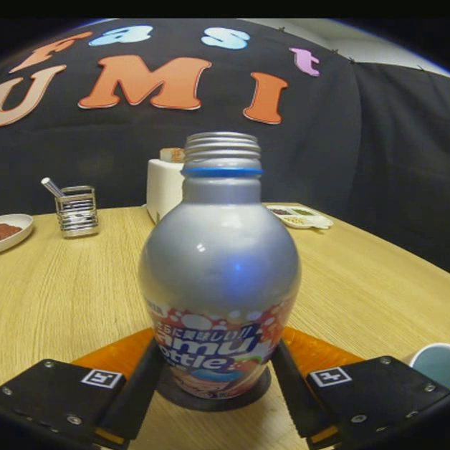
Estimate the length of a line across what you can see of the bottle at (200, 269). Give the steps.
Real size ≈ 6.1 cm
Endpoints: (140, 287), (293, 242)
Size in pixels = sqrt((293 - 140)^2 + (287 - 242)^2) = 159 px
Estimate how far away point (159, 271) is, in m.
0.080
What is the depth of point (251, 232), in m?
0.078
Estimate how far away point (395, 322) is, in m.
0.206
